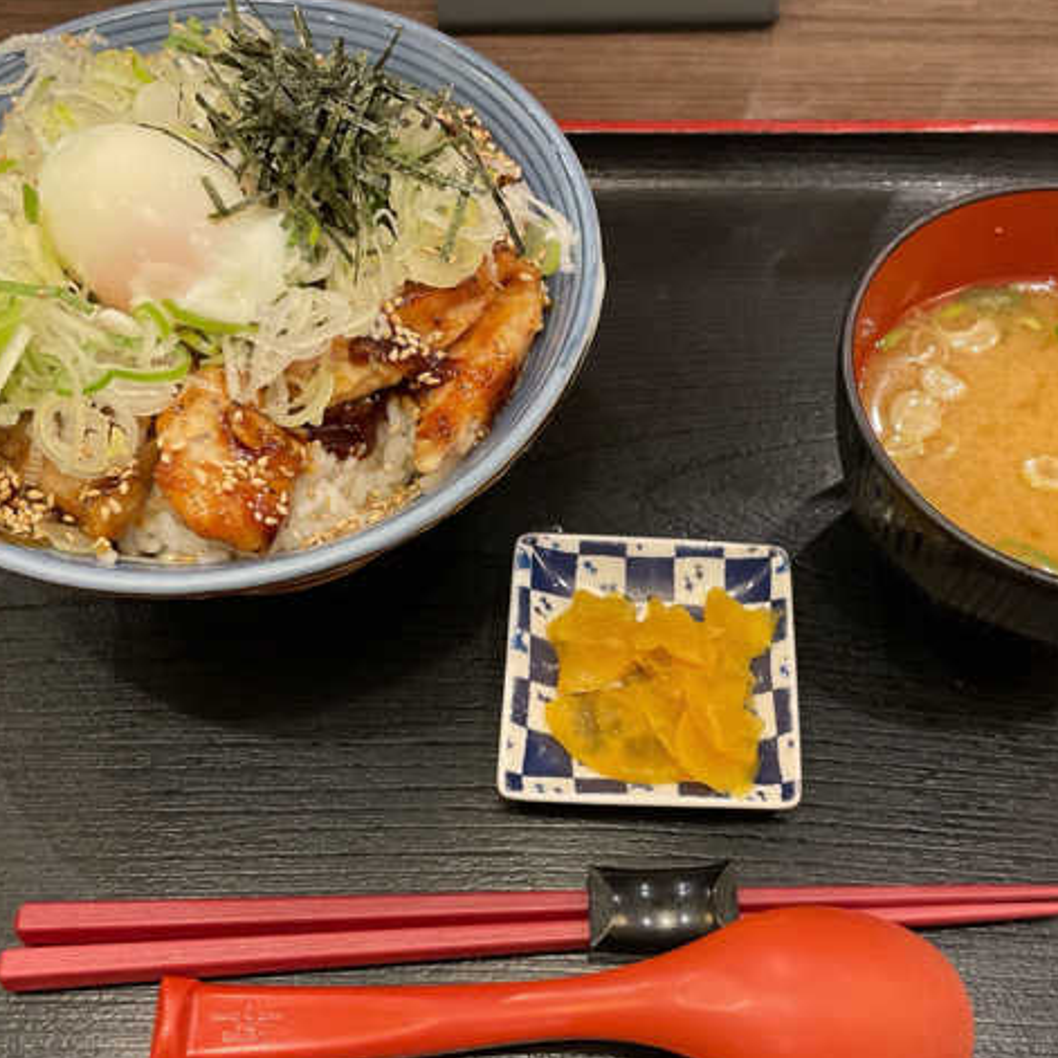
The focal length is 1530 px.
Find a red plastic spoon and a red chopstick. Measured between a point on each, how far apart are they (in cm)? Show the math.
Red plastic spoon: at (683, 1002), depth ~ 29.6 cm
Red chopstick: at (391, 942), depth ~ 31.4 cm
Offset in the image plane ~ 6.0 cm
Depth offset = 31.4 - 29.6 = 1.8 cm
Distance = sqrt(offset in the image plane**2 + depth offset**2) = sqrt(6.0**2 + 1.8**2) = 6.3 cm
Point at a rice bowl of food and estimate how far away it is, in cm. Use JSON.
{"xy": [205, 297], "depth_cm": 33.8}
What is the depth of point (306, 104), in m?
0.337
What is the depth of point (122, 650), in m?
0.355
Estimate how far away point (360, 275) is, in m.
0.345
